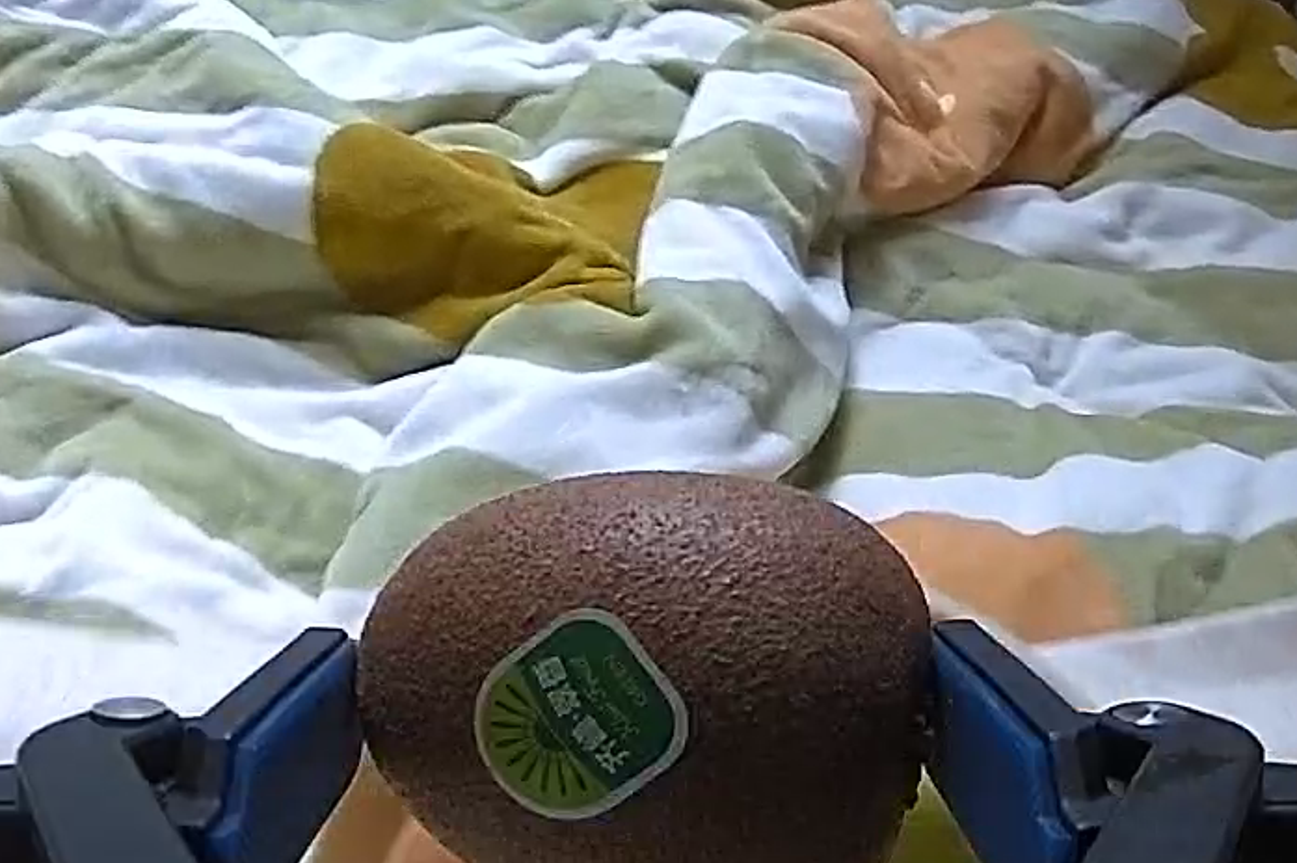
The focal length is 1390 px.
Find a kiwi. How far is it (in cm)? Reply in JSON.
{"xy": [644, 698], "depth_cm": 12.3}
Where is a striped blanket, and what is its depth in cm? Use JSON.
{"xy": [106, 186], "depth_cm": 63.7}
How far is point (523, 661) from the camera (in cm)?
12.6
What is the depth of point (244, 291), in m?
0.640
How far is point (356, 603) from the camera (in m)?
0.496
